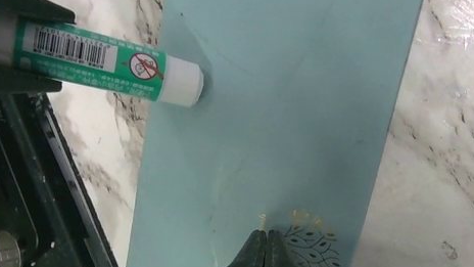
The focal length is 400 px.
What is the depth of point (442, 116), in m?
0.122
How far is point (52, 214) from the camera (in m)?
0.232
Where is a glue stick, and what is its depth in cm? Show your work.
Pixel: (62, 51)
Edges: (77, 83), (89, 32)
Apparent size = sqrt((89 - 77)^2 + (83 - 32)^2) = 52 px
Physical size: about 1.8 cm
Depth = focal length * physical size / apparent size = 400 * 1.8 / 52 = 13.8 cm
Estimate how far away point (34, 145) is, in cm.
23.9
